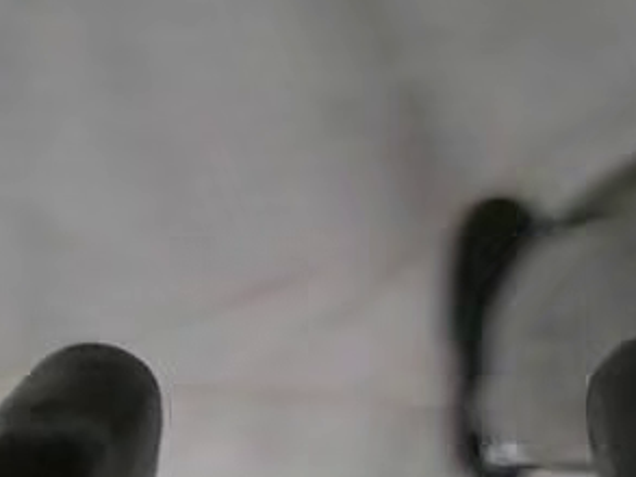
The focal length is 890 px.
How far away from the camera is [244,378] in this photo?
56.9 centimetres

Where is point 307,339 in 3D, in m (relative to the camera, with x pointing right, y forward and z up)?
(-0.007, 0.571, -0.066)

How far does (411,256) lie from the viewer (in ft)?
1.863

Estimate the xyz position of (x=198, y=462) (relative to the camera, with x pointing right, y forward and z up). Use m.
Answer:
(-0.078, 0.570, -0.148)

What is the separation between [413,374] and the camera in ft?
1.870

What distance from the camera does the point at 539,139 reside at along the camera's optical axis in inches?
22.27

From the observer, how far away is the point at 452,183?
22.29 inches

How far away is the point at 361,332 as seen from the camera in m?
0.570

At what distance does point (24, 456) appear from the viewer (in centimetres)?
7.3

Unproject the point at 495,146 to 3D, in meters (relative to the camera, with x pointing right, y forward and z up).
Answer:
(0.112, 0.565, 0.057)

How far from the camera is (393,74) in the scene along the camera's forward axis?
1.851 ft

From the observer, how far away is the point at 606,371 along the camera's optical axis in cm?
10.0
